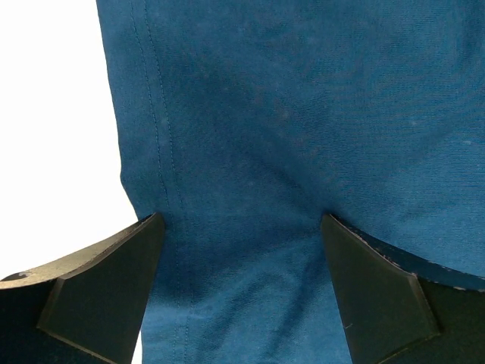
Should the hand be moved left or right to match up with the blue cloth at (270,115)?
Answer: Right.
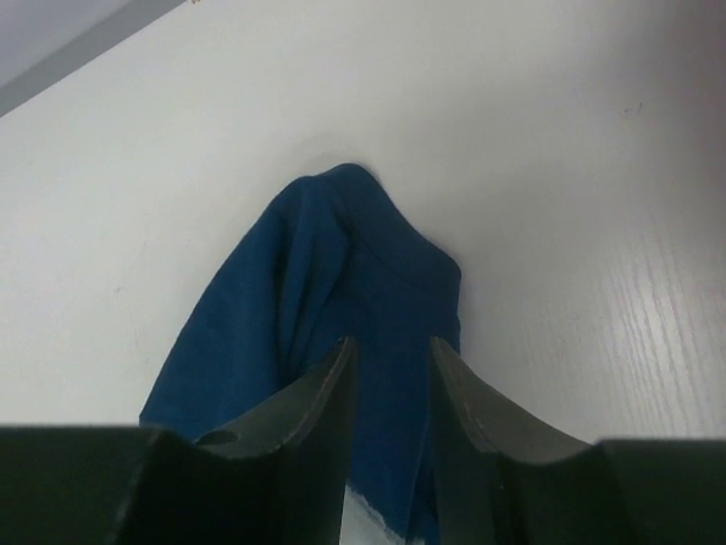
Should the hand be moved left or right to match up with the blue cloth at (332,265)?
Answer: Left.
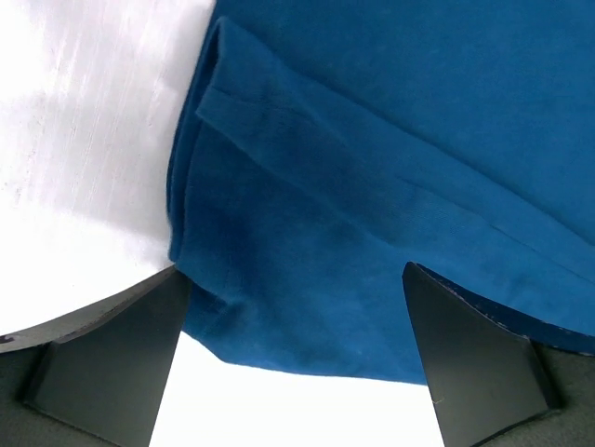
Should the hand be moved left or right to match up with the blue cloth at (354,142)?
Answer: Right.
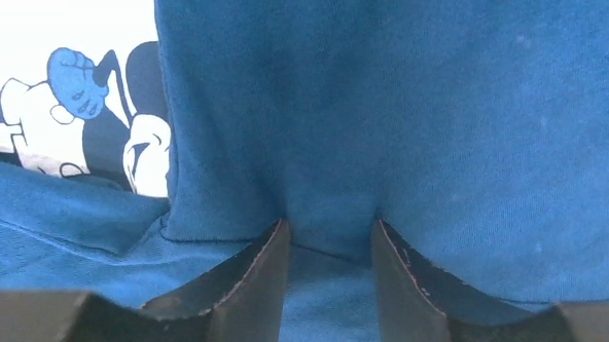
Should the hand be moved left or right to match up with the blue cloth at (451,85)?
Answer: Right.
